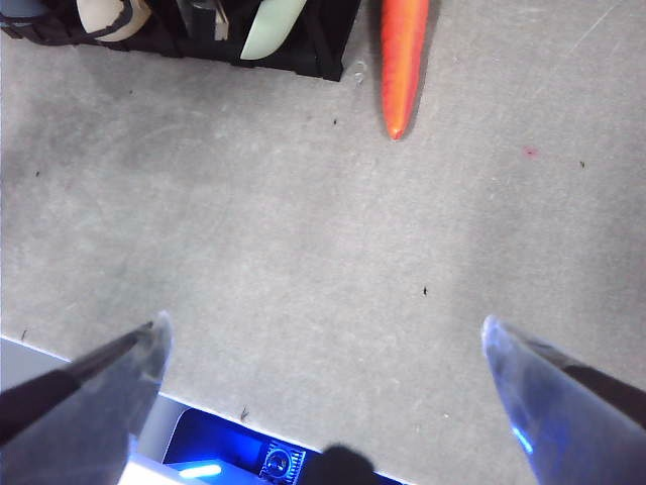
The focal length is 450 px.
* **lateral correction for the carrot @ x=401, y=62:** Right.
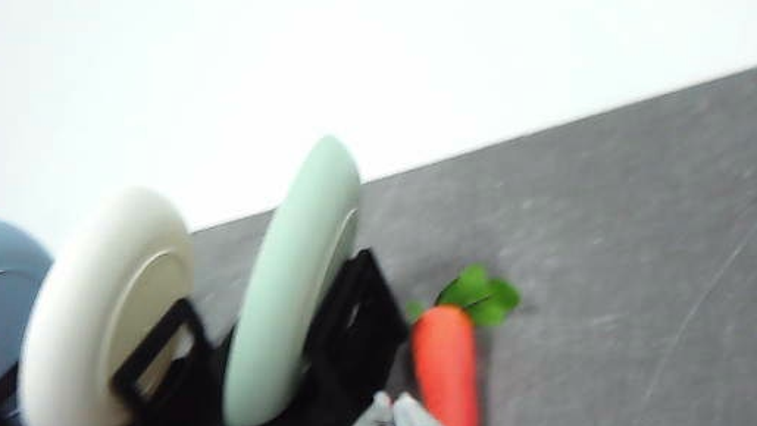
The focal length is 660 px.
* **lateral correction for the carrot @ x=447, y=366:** Right.
